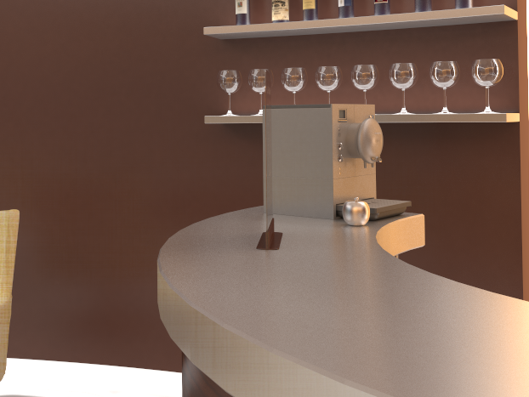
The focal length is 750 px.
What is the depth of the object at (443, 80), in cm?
318.4
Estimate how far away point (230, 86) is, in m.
3.600
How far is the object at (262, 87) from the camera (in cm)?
359.5
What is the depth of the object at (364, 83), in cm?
336.2
